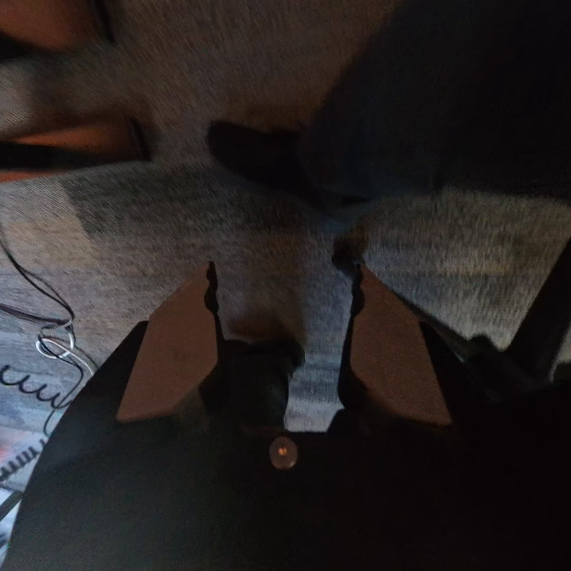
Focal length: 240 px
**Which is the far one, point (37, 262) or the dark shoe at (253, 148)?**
Point (37, 262) is deeper.

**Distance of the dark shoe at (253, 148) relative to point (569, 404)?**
Approximately 49.0 cm.

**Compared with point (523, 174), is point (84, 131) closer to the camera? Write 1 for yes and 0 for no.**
0

